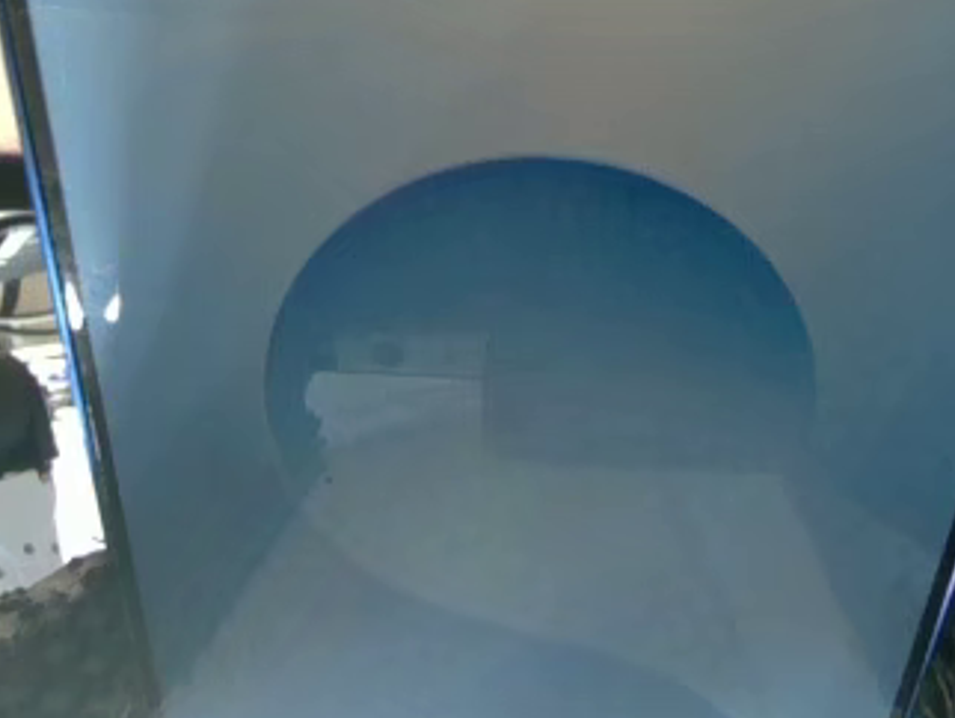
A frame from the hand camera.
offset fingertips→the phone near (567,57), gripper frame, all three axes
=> In the end effector's own frame, reaching the phone takes a move of 2 mm right, 56 mm up and 6 mm back.
